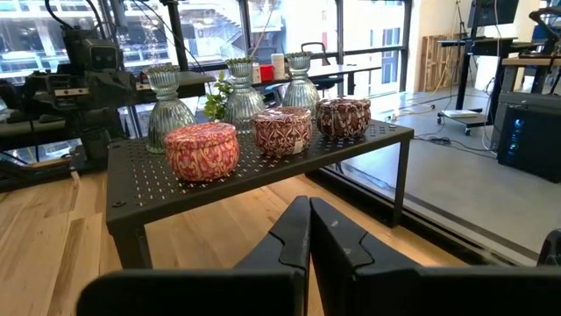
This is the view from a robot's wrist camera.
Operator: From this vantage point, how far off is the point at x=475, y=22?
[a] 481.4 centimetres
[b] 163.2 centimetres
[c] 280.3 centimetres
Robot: [c] 280.3 centimetres
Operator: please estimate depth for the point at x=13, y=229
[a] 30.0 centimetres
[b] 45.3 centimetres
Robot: [b] 45.3 centimetres
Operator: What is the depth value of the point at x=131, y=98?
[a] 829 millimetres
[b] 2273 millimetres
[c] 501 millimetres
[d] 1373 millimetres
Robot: [c] 501 millimetres
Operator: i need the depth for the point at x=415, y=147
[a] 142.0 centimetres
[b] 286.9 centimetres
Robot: [b] 286.9 centimetres
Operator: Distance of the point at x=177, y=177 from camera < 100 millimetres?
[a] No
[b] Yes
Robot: [a] No
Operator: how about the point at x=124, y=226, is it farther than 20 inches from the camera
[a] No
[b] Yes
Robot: [a] No
